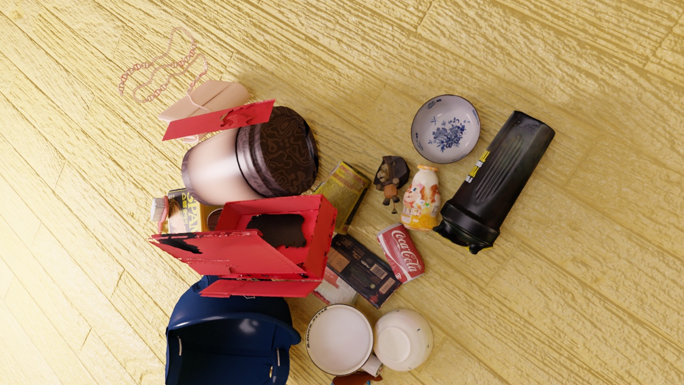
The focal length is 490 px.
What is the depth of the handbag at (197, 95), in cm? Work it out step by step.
Edges: (171, 28), (246, 103)
True span: about 20.4 cm
Span in the image = sqrt((246 - 171)^2 + (103 - 28)^2) = 106 px
Depth = focal length * true span / span in the image = 490 * 20.4 / 106 = 94.3 cm
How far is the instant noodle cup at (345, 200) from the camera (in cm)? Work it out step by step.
Edges: (370, 179), (335, 231)
True span: about 11.3 cm
Span in the image = sqrt((370 - 335)^2 + (231 - 179)^2) = 63 px
Depth = focal length * true span / span in the image = 490 * 11.3 / 63 = 87.9 cm
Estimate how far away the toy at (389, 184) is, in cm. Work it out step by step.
Edges: (399, 156), (382, 204)
True span: about 8.7 cm
Span in the image = sqrt((399 - 382)^2 + (204 - 156)^2) = 51 px
Depth = focal length * true span / span in the image = 490 * 8.7 / 51 = 83.6 cm
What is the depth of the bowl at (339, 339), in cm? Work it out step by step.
Edges: (339, 303), (339, 375)
True span: about 12.4 cm
Span in the image = 375 - 303 = 72 px
Depth = focal length * true span / span in the image = 490 * 12.4 / 72 = 84.4 cm
